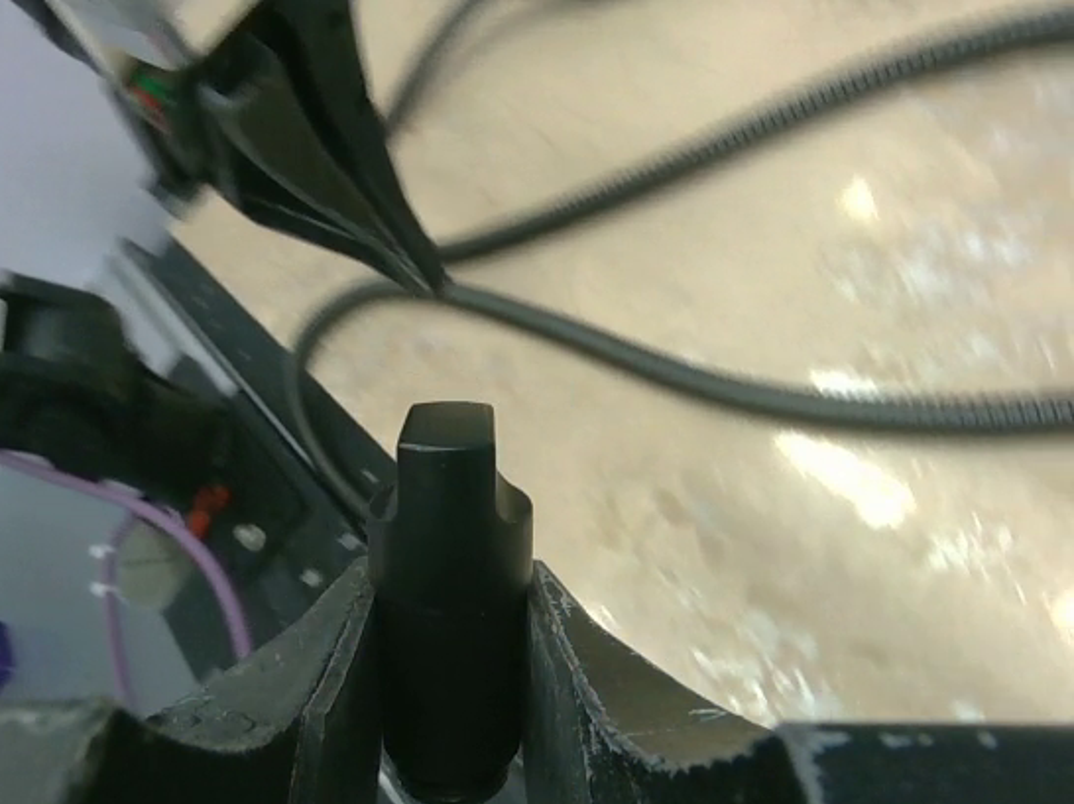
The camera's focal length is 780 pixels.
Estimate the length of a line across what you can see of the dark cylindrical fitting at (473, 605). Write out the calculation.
Actual span ≈ 2.3 cm
Edges: (376, 605), (526, 605)
Apparent span = 526 - 376 = 150 px
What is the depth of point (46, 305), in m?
0.383
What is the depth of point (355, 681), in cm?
9.2
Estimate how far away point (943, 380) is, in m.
0.267
